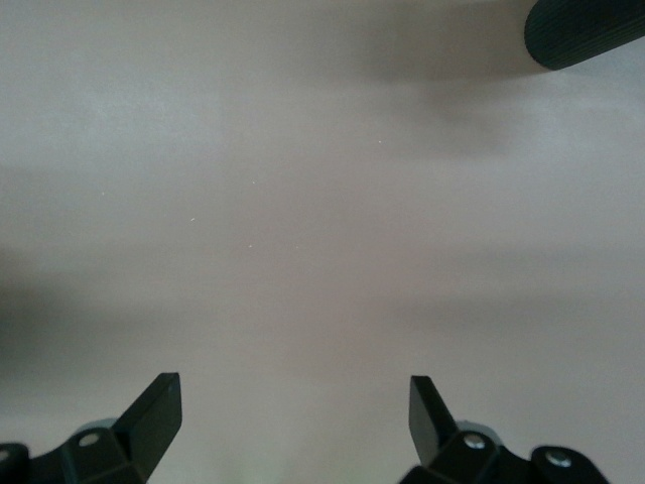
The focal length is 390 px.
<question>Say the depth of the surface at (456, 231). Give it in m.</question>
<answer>About 0.550 meters</answer>
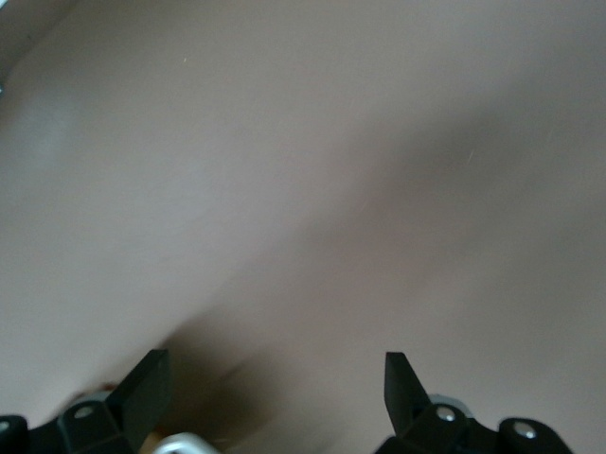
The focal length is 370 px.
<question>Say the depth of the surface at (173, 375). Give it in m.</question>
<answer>About 0.483 meters</answer>
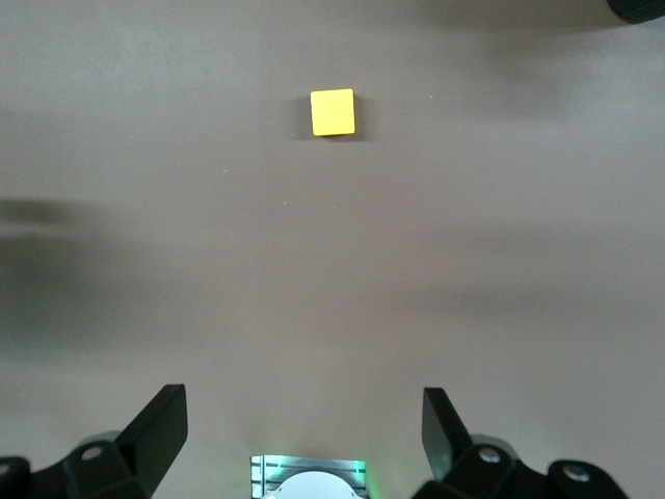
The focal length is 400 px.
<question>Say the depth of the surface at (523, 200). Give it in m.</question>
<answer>About 0.534 meters</answer>
